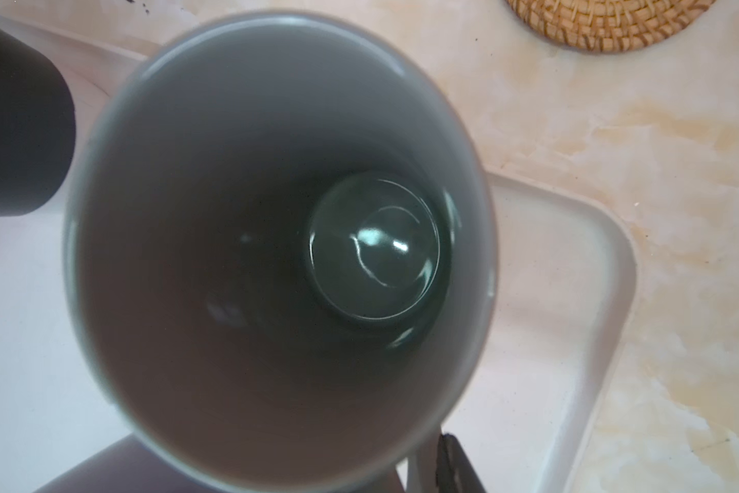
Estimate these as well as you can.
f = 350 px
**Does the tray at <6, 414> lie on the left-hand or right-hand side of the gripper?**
Left.

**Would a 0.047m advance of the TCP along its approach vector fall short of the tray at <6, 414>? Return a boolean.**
True

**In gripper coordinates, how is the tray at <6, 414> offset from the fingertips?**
0.229m to the left, 0.084m down, 0.086m forward.

